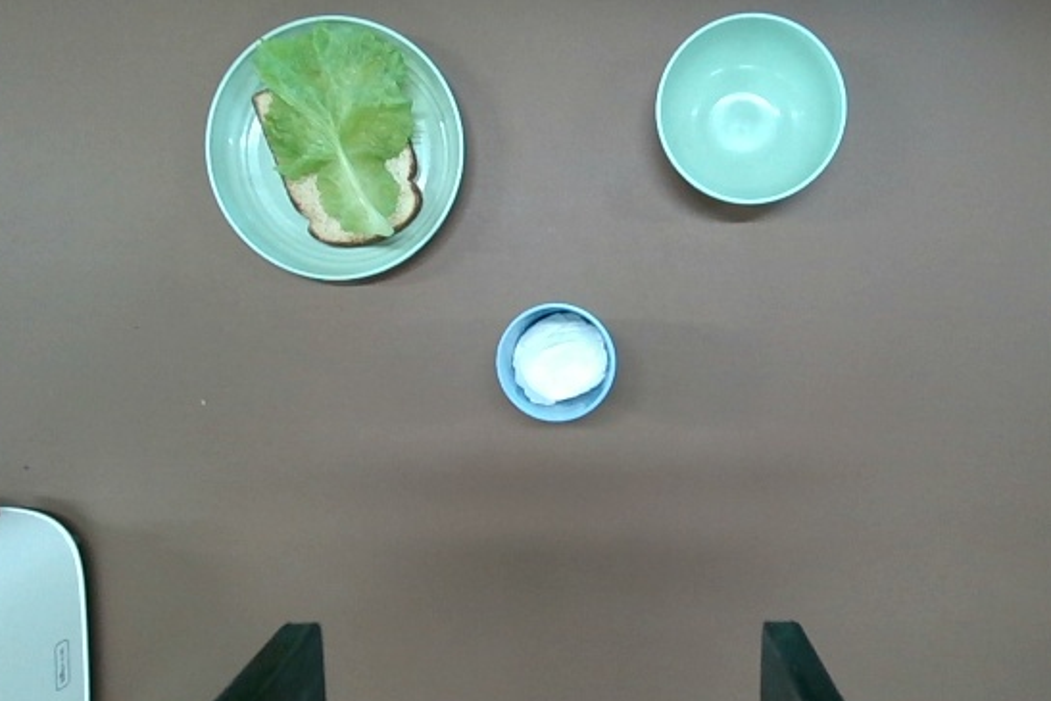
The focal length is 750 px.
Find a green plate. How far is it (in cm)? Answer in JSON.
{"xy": [246, 185], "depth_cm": 57.8}
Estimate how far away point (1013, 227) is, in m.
0.579
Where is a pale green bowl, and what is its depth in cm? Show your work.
Position in the image: (750, 104)
Edges: (683, 176), (819, 40)
Apparent size = √((819 − 683)² + (176 − 40)²) = 192 px
Real size ≈ 13.3 cm
Depth = focal length × real size ÷ apparent size = 750 × 13.3 ÷ 192 = 52.0 cm
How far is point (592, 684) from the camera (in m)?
0.613
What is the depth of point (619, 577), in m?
0.606
